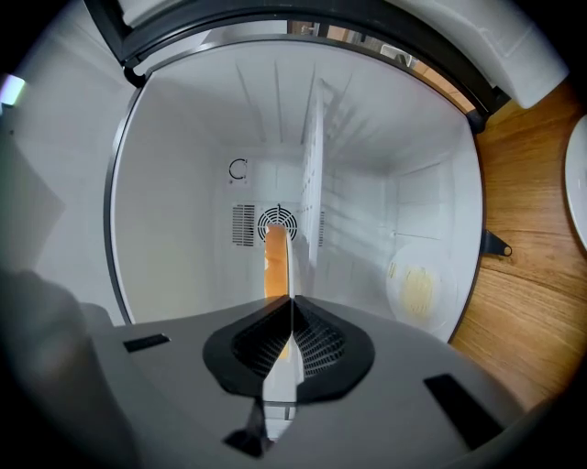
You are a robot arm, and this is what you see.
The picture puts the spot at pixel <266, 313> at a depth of 8.0 centimetres.
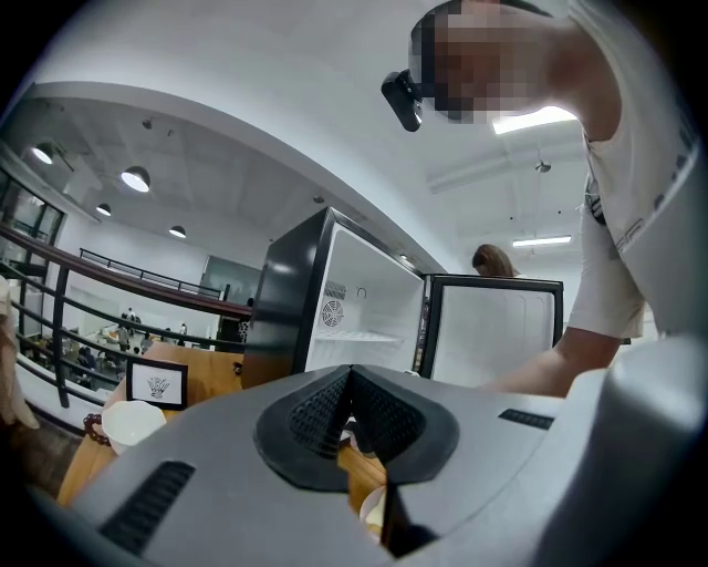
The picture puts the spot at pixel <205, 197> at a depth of 266.8 centimetres.
